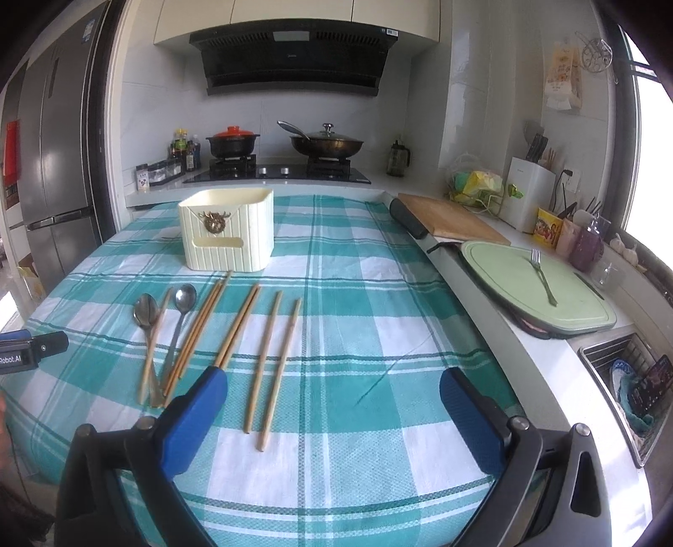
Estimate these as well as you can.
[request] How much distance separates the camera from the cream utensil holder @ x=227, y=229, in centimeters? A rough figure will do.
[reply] The camera is 39 cm from the cream utensil holder @ x=227, y=229.
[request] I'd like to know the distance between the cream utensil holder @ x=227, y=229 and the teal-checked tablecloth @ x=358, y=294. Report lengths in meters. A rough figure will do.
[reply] It's about 0.24 m.
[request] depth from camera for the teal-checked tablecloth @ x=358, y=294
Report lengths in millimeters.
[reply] The teal-checked tablecloth @ x=358, y=294 sits about 406 mm away.
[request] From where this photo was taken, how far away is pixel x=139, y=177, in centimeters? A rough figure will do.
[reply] Pixel x=139, y=177 sits about 75 cm away.
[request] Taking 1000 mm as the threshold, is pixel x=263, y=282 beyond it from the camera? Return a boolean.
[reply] False
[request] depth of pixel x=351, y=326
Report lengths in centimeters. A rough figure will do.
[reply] Maybe 34 cm.
